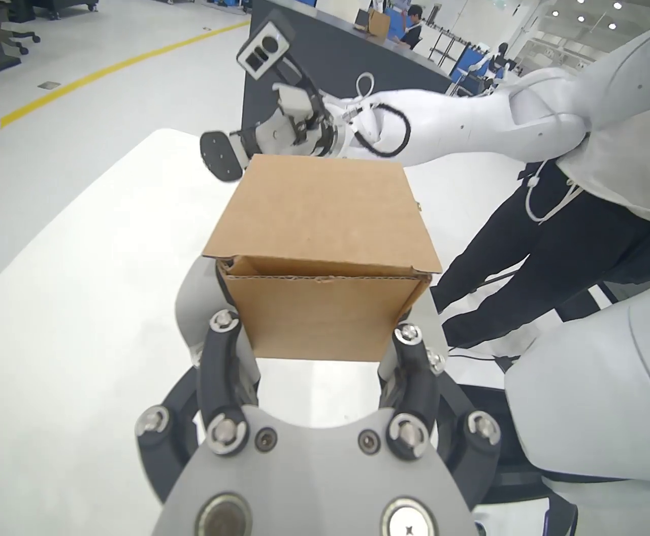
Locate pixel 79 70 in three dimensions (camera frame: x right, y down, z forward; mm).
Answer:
(-1956, -1655, 1758)

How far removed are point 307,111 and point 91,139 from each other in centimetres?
186.6

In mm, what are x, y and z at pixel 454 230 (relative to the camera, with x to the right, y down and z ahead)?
(1125, -334, 1964)

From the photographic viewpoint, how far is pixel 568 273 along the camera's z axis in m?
0.625

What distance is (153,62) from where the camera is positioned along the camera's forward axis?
2.170 meters

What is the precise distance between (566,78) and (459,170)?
295.5cm

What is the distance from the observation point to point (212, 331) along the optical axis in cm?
8.4

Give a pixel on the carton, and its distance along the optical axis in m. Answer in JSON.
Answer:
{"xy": [326, 218], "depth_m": 0.102}

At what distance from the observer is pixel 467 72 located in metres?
4.742

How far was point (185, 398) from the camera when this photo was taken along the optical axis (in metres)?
0.078

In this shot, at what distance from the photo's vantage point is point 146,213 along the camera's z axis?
1.256 ft

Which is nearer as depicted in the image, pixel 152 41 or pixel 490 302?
pixel 490 302

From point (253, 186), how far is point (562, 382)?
1.343ft

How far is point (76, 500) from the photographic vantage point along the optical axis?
183 millimetres

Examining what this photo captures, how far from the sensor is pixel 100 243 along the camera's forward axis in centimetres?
33.2

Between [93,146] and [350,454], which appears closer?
[350,454]

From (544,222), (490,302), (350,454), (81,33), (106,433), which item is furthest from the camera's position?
(81,33)

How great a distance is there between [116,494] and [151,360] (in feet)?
0.408
